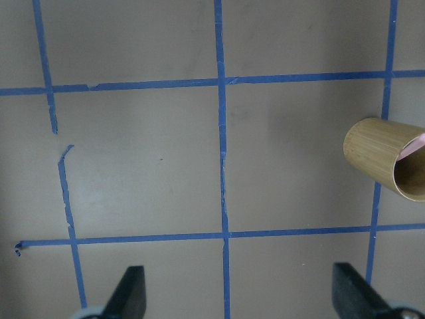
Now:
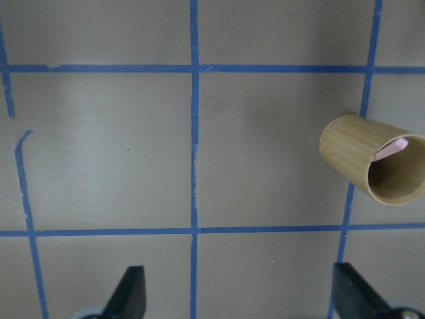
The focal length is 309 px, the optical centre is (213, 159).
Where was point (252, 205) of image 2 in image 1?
[280, 209]
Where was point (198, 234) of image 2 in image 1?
[229, 239]
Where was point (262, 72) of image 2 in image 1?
[285, 81]
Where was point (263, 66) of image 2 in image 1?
[286, 75]
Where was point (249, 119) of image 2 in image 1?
[274, 126]
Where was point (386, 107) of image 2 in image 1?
[408, 108]
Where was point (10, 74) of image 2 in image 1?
[54, 94]
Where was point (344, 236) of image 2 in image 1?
[374, 237]
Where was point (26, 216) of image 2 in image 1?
[68, 225]
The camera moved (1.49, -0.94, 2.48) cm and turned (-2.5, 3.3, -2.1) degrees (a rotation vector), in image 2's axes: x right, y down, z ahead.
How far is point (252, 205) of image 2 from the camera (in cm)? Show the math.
In image 1: (280, 209)
Lens distortion: small
Without the rotation = (280, 209) rotated by (2.5, -3.3, 2.1) degrees = (260, 197)
Disparity in x = 260 - 252 = 8 px, too small to triangulate
Estimated depth: about 46.8 cm
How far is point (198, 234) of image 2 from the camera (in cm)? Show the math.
In image 1: (229, 239)
Lens distortion: small
Without the rotation = (229, 239) rotated by (2.5, -3.3, 2.1) degrees = (208, 225)
Disparity in x = 208 - 198 = 10 px
Pixels from centre = 208 - 213 = -5 px
Depth = (focal length * move right - pixels from centre * move ahead) / disparity = (309 * 1.49 - (-5) * 2.48) / 10 = (460.41 - (-12.4)) / 10 = 472.81 / 10 = 47.3 cm
